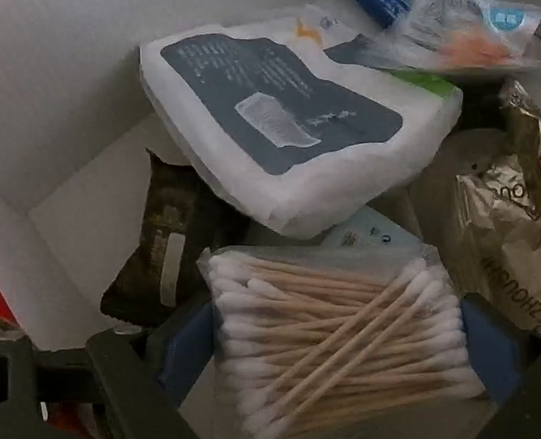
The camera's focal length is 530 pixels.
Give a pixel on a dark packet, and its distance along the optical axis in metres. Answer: (165, 242), 0.21 m
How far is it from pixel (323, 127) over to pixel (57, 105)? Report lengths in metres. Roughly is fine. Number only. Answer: 0.11
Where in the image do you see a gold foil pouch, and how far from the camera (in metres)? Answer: (522, 214), 0.18 m
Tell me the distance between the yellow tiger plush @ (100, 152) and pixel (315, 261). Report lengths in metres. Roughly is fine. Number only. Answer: Yellow tiger plush not visible.
